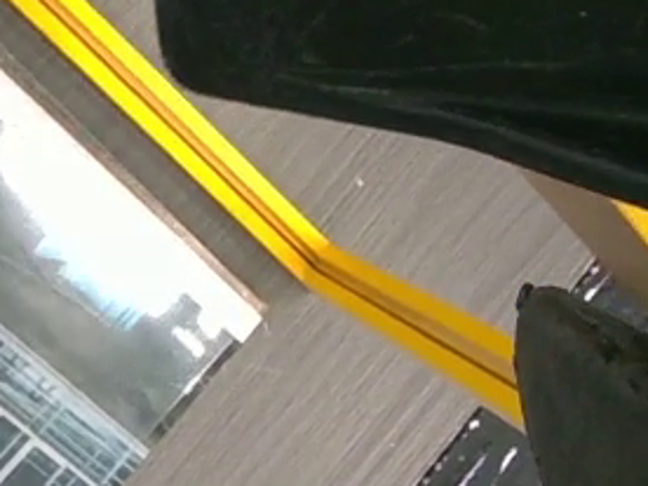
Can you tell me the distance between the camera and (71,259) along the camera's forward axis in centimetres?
41.0

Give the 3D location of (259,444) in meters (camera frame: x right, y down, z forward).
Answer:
(-0.031, 0.091, 0.467)

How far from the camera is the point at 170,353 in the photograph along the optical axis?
0.43m

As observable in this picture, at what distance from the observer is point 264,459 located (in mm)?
469

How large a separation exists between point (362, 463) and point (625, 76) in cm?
43.2

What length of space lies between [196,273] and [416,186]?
0.12m

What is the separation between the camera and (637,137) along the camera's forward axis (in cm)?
8.0

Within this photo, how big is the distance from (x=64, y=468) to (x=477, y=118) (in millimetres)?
376

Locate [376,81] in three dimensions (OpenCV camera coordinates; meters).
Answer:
(0.004, -0.013, 0.082)

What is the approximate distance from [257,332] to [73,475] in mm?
100

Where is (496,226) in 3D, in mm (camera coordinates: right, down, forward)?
(83, -9, 507)

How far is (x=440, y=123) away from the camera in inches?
3.33

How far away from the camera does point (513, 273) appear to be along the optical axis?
20.32 inches

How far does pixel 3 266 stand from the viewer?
39.8 centimetres

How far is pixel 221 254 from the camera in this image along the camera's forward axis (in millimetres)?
442

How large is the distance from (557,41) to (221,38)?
0.088 ft

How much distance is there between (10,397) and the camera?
40.8 centimetres
